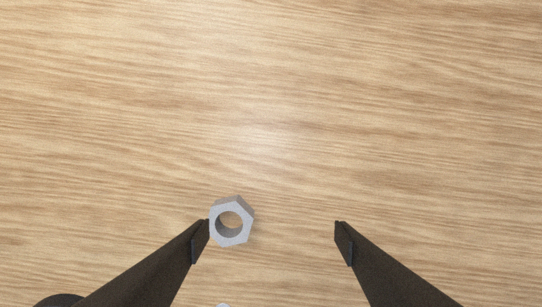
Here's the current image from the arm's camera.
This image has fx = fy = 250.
estimated 3D distance, the nut seen at (225, 232) to pixel (39, 90) = 209 mm
the nut seen at (225, 232) camera range = 231 mm
pixel (135, 194) depth value = 237 mm
